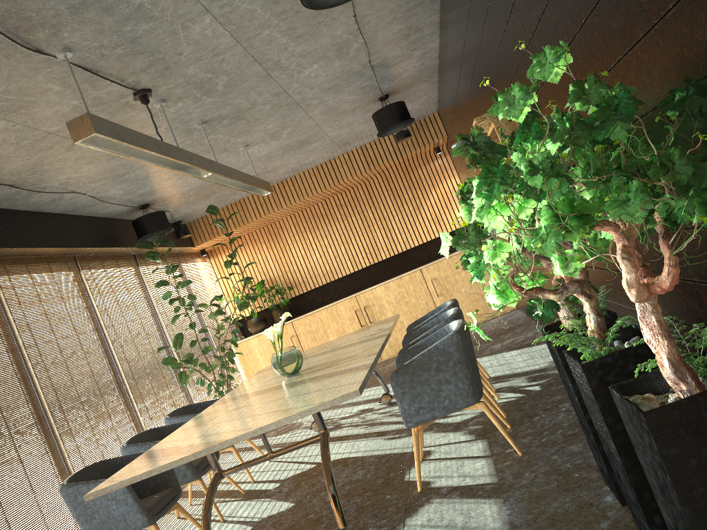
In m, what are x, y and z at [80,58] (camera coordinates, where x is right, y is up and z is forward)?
(-1.75, 1.33, 3.93)

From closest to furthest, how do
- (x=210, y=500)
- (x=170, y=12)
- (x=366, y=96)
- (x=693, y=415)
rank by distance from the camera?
(x=693, y=415) < (x=170, y=12) < (x=210, y=500) < (x=366, y=96)

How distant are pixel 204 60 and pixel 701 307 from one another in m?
3.79

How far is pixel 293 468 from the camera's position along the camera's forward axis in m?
6.12

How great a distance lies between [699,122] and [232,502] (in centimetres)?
530

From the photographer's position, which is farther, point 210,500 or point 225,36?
point 225,36

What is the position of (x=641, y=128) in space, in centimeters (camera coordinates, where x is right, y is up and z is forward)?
(107, 51, 228)

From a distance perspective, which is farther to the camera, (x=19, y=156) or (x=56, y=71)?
(x=19, y=156)

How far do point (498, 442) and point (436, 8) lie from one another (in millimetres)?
3794

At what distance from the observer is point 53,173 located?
18.7 ft

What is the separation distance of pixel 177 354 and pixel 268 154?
319cm

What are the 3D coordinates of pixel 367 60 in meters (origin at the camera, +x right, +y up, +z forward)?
(0.14, 2.06, 6.15)

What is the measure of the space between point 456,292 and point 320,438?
6.62m

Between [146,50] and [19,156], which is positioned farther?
[19,156]

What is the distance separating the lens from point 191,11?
3.92 m

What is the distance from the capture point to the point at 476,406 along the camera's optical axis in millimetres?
4253

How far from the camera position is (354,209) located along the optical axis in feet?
36.9

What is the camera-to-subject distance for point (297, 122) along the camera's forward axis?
728cm

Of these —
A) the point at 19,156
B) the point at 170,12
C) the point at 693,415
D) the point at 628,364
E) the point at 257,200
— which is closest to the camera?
the point at 693,415

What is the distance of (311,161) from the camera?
9.70 metres

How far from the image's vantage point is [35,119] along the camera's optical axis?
177 inches

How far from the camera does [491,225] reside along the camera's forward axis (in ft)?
6.14

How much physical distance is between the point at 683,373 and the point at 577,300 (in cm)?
107
